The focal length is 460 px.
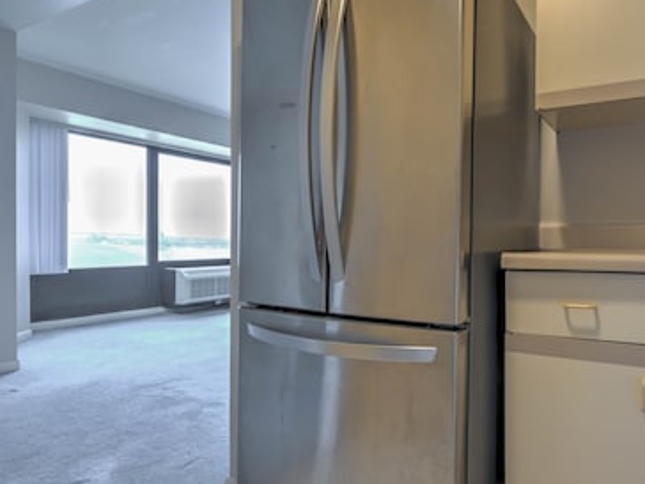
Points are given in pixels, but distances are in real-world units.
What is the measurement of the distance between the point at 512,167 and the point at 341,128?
0.60m

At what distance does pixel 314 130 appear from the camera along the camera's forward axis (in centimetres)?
133

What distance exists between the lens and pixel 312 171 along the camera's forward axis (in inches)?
52.4

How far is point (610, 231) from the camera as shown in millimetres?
1568

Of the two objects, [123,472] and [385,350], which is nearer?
[385,350]

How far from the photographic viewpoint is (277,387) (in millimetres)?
1472

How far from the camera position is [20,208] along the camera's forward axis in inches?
197

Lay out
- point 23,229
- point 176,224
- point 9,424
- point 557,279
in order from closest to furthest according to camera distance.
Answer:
1. point 557,279
2. point 9,424
3. point 23,229
4. point 176,224

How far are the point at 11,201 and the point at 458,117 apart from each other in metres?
3.72

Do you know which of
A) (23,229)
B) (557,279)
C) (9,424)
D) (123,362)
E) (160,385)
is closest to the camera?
(557,279)

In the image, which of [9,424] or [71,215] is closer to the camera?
[9,424]

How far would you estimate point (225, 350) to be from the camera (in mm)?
4222

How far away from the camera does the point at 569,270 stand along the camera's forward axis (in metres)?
1.11

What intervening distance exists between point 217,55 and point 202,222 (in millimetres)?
3032

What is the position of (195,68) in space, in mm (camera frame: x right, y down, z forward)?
(-1119, -1628, 4593)

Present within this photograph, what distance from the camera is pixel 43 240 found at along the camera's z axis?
519 cm

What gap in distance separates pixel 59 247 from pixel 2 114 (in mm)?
1838

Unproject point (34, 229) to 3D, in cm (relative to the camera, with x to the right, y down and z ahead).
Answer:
(-272, -12, 513)

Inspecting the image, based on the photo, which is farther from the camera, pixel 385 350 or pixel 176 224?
pixel 176 224

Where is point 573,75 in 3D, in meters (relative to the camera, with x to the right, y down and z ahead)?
(0.80, -0.53, 1.33)

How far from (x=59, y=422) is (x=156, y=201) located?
149 inches

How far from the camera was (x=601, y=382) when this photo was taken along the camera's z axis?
106 cm

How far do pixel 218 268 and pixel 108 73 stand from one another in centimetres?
265
